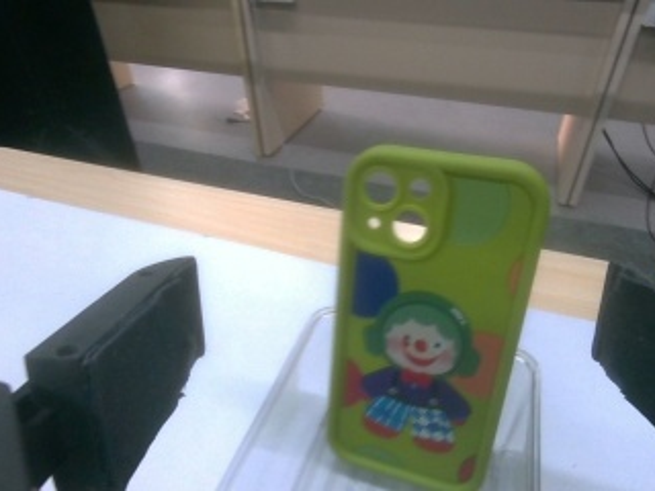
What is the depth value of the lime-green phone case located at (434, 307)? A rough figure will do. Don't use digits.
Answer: Seven inches.
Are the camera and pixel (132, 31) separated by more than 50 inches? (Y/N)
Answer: Y.
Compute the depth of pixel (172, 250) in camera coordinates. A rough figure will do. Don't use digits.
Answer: Fifteen inches.
